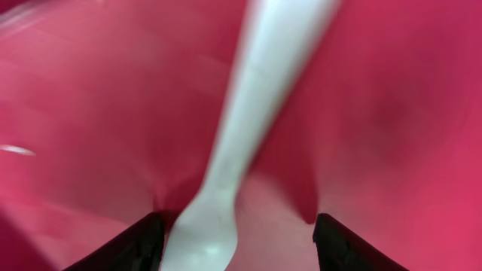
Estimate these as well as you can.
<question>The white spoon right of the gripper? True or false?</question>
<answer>True.</answer>
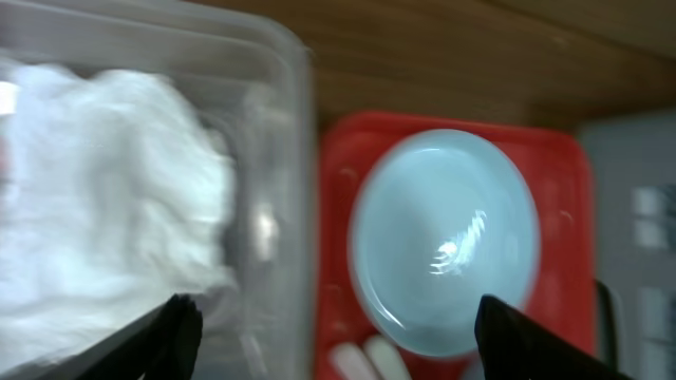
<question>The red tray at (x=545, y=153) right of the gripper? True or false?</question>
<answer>True.</answer>
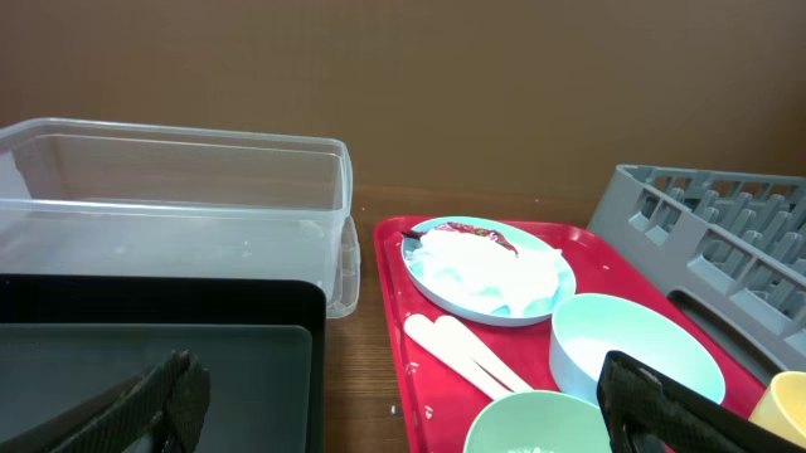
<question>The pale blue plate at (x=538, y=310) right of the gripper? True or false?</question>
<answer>True.</answer>
